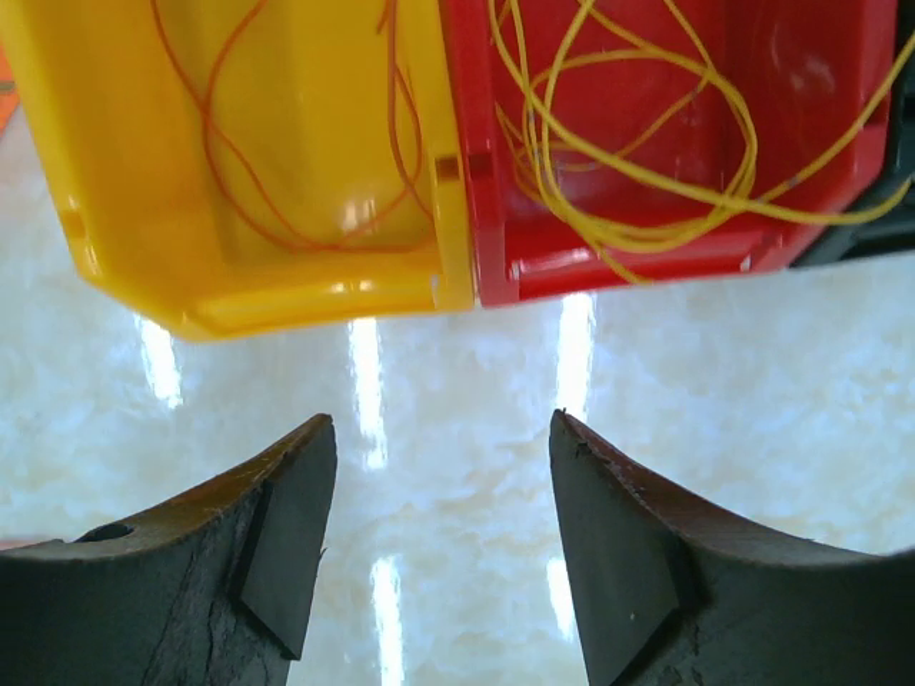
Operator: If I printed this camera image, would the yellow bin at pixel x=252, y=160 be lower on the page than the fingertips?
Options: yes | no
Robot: no
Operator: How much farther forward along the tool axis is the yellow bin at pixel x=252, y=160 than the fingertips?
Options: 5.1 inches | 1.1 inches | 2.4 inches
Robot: 5.1 inches
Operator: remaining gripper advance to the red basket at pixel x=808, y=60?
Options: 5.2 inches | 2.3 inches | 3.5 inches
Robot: 3.5 inches
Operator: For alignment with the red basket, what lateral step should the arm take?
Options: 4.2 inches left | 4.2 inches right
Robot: 4.2 inches right
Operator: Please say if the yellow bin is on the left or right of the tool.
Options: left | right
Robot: left
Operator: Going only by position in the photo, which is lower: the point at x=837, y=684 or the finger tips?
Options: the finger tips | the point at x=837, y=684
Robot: the point at x=837, y=684
